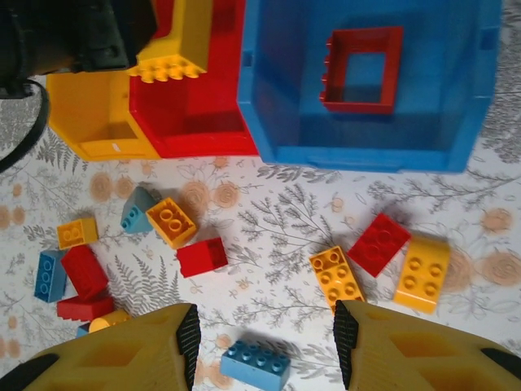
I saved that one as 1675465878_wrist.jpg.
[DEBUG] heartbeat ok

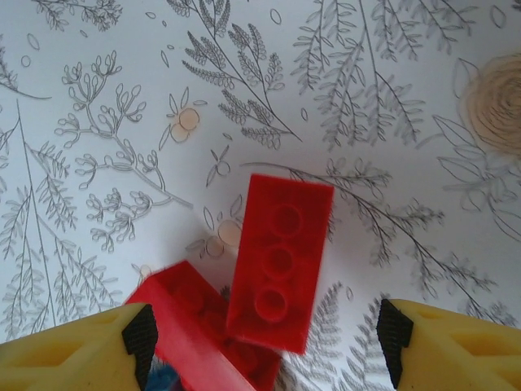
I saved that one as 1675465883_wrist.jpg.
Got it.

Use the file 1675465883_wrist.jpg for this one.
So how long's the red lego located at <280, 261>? 64 millimetres
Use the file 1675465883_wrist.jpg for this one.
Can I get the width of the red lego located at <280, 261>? 31 millimetres
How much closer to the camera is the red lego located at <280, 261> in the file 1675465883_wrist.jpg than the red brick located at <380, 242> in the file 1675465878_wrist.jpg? 151 millimetres
